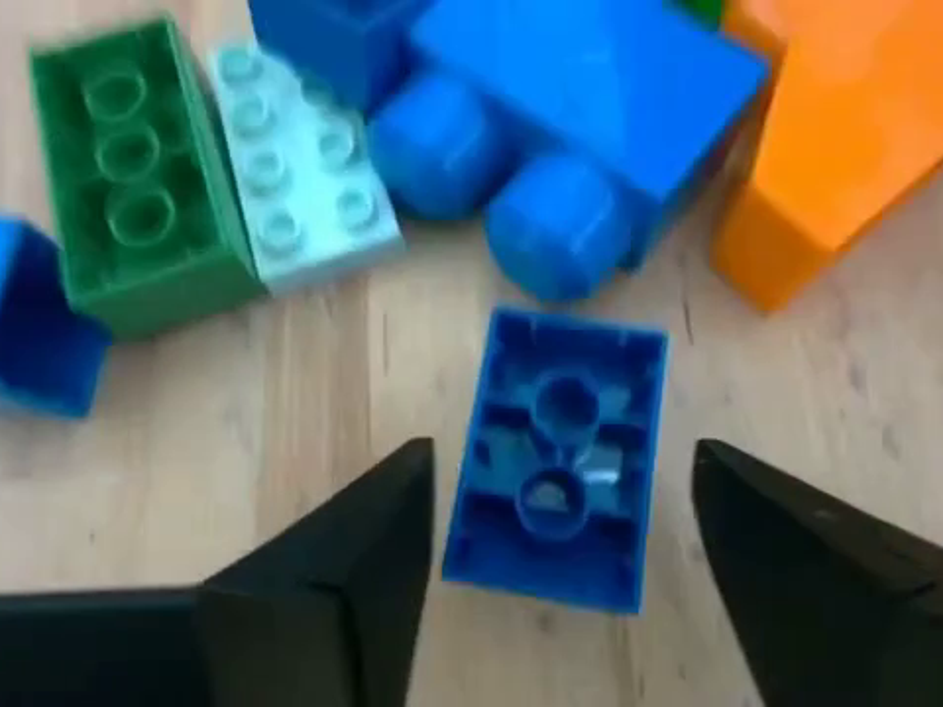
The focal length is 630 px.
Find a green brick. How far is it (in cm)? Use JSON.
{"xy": [134, 165], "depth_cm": 13.4}
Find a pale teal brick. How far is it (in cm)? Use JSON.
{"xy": [299, 158], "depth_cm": 14.0}
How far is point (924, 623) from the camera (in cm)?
5.5
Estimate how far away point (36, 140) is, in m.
0.156
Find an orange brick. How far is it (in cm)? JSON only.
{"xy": [859, 126], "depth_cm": 11.4}
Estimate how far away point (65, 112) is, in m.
0.133
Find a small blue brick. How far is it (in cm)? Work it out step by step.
Pixel: (554, 456)
Edge pixels: (540, 596), (585, 323)
Apparent size = sqrt((585 - 540)**2 + (596 - 323)**2) = 277 px
Real size ~ 4.3 cm
Distance from the camera = focal length * real size / apparent size = 630 * 4.3 / 277 = 9.8 cm
